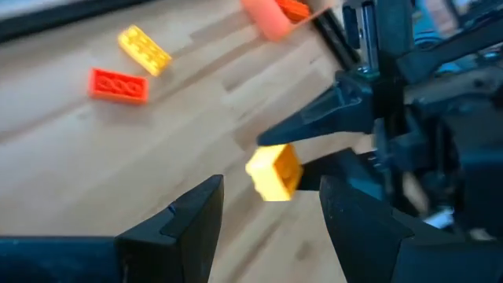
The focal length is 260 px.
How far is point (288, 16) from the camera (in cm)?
55.5
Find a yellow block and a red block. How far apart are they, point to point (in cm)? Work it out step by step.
Yellow block: at (273, 166), depth: about 16.1 cm
Red block: at (114, 86), depth: about 31.8 cm
Offset across the image: about 20.6 cm
Depth offset = 31.8 - 16.1 = 15.7 cm
Total distance = sqrt(offset across the image^2 + depth offset^2) = sqrt(20.6^2 + 15.7^2) = 25.9 cm
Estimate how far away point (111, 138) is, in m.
0.321
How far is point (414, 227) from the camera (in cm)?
6.5
